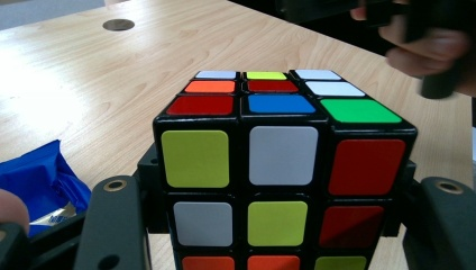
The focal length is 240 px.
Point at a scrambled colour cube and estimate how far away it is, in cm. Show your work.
Location: (278, 169)
Endpoints: (159, 169), (404, 169)
Span in pixels = 404 − 159 = 245 px
Real span ≈ 6.4 cm
Depth = focal length × real span / span in pixels = 240 × 6.4 / 245 = 6.3 cm
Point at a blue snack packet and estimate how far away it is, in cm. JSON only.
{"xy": [38, 180], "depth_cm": 15.8}
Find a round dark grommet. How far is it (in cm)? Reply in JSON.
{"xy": [118, 24], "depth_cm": 40.5}
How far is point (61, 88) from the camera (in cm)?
27.5
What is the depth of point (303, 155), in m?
0.062
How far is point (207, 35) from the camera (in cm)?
40.8
